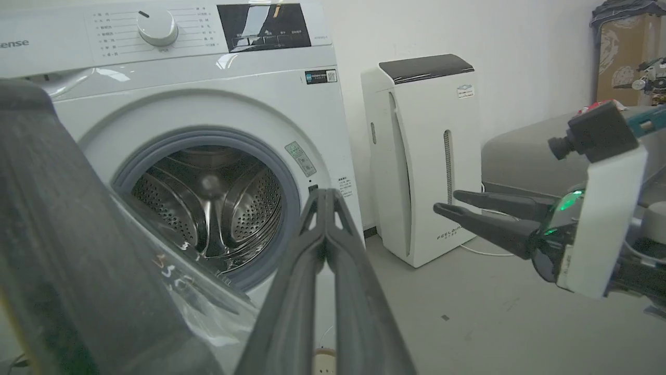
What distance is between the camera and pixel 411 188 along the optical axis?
864 millimetres

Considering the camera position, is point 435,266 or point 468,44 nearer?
point 435,266

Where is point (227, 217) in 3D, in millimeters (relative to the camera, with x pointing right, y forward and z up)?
(-343, 841, -121)

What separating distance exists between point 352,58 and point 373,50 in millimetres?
105

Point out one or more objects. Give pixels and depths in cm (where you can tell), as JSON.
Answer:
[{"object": "machine", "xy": [208, 104], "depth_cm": 43.2}, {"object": "door", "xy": [58, 245]}]

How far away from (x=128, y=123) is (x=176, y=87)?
93 millimetres

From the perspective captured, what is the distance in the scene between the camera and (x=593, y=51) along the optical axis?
61.87 inches

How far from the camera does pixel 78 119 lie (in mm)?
354

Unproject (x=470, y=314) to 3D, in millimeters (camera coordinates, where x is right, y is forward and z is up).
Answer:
(416, 733, -393)

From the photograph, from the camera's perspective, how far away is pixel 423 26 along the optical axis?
3.644ft

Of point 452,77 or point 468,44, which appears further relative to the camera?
point 468,44

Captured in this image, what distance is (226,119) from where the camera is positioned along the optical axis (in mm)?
449

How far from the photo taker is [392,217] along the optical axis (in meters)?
0.99

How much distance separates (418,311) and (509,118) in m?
1.28

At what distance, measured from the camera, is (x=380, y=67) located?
0.80 meters

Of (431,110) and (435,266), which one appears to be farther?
(435,266)

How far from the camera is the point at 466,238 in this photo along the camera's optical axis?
1.05 meters

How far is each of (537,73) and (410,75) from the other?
1.22 metres
